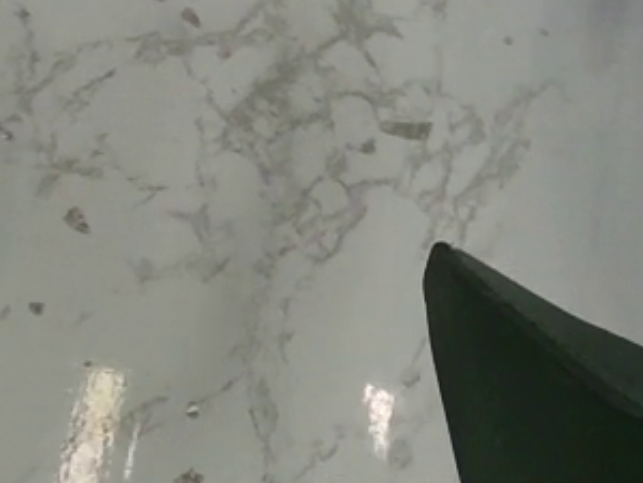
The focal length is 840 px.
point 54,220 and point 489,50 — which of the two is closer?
point 54,220

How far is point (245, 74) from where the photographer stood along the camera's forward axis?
1.073 feet

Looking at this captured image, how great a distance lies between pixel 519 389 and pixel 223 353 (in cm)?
22.1

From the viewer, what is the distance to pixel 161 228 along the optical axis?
1.016 feet

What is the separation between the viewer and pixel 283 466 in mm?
334

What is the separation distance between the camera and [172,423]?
31.1cm

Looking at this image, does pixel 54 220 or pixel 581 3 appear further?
pixel 581 3

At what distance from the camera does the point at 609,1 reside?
1.400 ft

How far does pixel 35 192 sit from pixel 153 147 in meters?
0.047

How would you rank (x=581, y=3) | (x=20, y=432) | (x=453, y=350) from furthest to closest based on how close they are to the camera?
(x=581, y=3) > (x=20, y=432) > (x=453, y=350)

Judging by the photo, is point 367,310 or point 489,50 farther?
point 489,50

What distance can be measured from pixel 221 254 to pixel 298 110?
67 millimetres

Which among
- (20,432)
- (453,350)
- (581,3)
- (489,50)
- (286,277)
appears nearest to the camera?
(453,350)

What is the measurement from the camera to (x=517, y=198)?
1.296 ft

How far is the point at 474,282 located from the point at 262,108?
0.704 ft

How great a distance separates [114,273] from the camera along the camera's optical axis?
0.985 feet

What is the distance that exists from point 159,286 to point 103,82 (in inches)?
3.07

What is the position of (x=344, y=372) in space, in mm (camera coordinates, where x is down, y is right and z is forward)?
(52, 8, 348)

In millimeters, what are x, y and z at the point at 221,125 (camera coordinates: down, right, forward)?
(-45, -39, 322)

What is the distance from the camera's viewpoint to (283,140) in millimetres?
335

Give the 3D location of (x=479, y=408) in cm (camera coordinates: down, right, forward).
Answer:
(2.4, 2.2, 12.8)

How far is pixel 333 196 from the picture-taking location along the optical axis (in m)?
0.347
